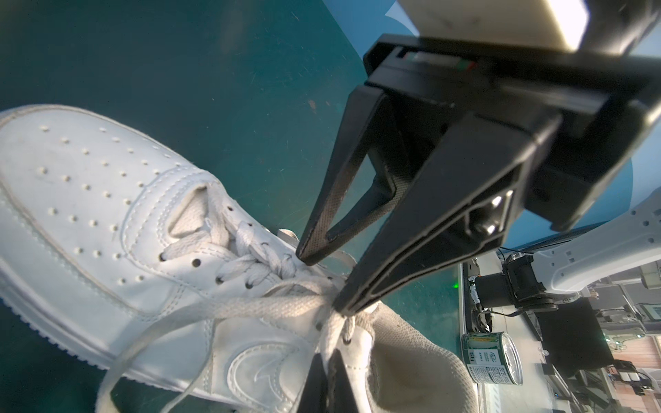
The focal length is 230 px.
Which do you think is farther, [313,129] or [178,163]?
[313,129]

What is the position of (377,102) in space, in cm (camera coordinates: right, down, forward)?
(2.2, -4.7, 9.9)

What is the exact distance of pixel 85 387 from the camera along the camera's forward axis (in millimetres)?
117

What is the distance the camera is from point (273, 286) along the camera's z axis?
0.116 meters

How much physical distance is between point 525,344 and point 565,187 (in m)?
0.818

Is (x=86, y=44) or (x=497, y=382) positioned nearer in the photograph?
(x=86, y=44)

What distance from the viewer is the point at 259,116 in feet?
0.834

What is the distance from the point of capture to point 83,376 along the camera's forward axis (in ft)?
0.386

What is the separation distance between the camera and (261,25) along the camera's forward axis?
12.15 inches

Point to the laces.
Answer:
(257, 305)

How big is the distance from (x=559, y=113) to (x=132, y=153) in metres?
0.175

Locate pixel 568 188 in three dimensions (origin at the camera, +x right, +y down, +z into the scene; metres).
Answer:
(0.081, -0.010, 0.077)

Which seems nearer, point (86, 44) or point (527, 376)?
point (86, 44)

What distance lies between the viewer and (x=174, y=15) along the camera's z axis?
22.3cm

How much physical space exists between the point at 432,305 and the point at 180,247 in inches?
14.72

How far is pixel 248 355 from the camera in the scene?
112 millimetres

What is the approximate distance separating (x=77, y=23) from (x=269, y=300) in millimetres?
234

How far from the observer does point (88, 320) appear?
10.2 centimetres
